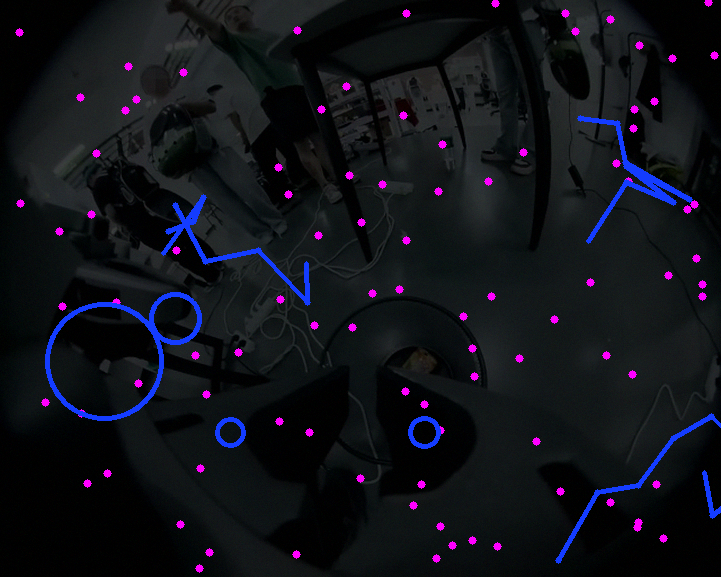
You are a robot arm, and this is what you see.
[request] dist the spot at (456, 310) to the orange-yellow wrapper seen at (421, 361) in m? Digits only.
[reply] 0.210
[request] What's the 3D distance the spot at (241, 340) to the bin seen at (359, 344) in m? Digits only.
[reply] 0.600
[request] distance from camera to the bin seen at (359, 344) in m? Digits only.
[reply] 0.557
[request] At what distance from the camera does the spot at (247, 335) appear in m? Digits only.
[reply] 0.764
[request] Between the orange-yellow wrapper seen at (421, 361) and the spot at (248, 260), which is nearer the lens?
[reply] orange-yellow wrapper seen at (421, 361)
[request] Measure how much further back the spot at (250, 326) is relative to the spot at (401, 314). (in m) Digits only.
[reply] 0.230
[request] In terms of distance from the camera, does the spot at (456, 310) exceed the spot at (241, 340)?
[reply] no
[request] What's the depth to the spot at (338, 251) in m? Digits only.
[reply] 0.877
